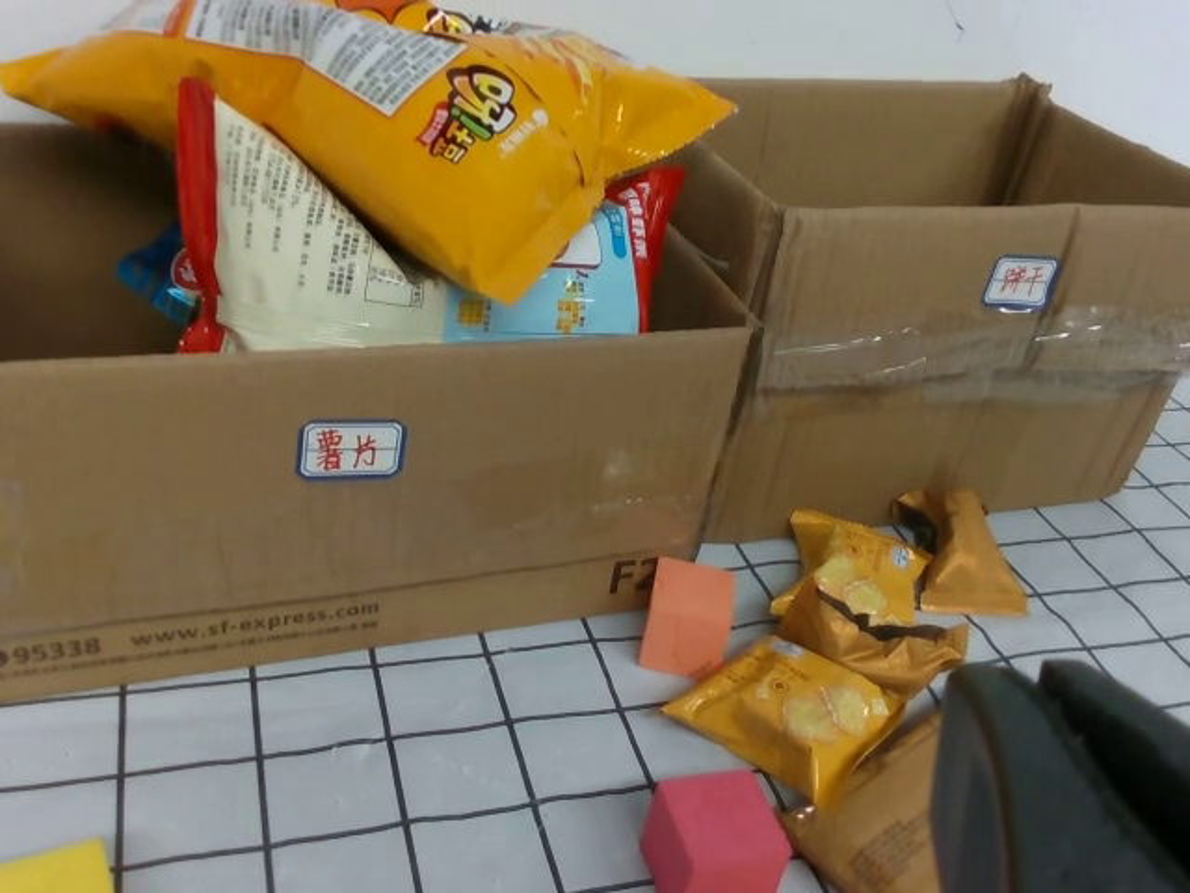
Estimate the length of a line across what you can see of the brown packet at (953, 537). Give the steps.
Actual span: about 6.5 cm
Edge pixels: (941, 493), (976, 613)
Span in pixels = sqrt((976 - 941)^2 + (613 - 493)^2) = 125 px
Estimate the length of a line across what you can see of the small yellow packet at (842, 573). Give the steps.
Actual span: about 5.3 cm
Edge pixels: (804, 565), (913, 588)
Span in pixels = sqrt((913 - 804)^2 + (588 - 565)^2) = 111 px
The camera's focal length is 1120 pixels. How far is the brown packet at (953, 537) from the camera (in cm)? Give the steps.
Distance from the camera = focal length * actual span / span in pixels = 1120 * 6.5 / 125 = 58.2 cm
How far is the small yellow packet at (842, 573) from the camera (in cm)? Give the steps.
Distance from the camera = focal length * actual span / span in pixels = 1120 * 5.3 / 111 = 53.5 cm
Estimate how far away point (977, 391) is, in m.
0.574
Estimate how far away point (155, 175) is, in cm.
52.8
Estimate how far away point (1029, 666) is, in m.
0.544
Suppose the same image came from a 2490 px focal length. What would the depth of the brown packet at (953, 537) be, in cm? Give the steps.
Distance from the camera = focal length * actual span / span in pixels = 2490 * 6.5 / 125 = 129.5 cm
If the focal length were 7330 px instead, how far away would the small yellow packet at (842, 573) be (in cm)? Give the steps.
Distance from the camera = focal length * actual span / span in pixels = 7330 * 5.3 / 111 = 350.0 cm
